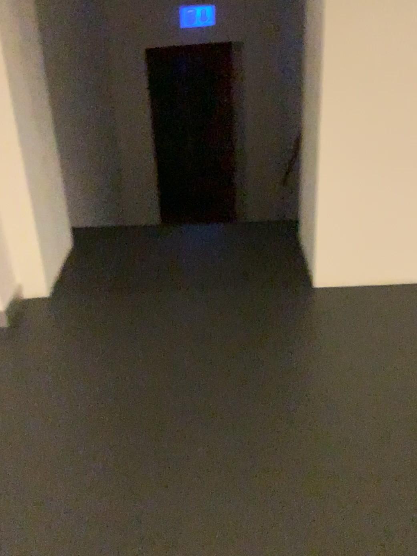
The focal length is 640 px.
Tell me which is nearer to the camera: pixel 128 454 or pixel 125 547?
pixel 125 547

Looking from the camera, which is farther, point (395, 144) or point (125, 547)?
point (395, 144)

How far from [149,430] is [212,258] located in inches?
52.2

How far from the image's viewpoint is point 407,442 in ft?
6.50

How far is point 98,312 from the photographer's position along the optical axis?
2806 mm

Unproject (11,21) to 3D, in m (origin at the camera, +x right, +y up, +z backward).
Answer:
(-0.78, 1.01, -2.58)

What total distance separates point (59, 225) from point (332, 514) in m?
2.11

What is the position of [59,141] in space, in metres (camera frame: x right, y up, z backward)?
(-0.97, 0.89, -4.25)

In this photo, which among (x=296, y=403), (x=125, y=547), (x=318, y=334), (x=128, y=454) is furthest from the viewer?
(x=318, y=334)

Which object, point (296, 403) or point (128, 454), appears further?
point (296, 403)

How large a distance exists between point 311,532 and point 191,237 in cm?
211

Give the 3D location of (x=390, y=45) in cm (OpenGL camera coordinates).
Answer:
(70, 90, -248)

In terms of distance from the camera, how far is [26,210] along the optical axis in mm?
2820

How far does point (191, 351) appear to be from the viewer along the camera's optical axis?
250cm

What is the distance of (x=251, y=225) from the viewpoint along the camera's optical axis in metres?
3.68

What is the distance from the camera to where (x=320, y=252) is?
2.88m

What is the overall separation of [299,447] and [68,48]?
131 inches

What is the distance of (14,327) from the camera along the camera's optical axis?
2.70 meters

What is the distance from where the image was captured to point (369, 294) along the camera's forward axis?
9.36 feet

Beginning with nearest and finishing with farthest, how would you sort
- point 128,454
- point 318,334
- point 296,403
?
point 128,454
point 296,403
point 318,334

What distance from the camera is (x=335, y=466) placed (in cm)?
190

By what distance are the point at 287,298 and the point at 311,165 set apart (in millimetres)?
609

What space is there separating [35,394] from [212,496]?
2.67ft
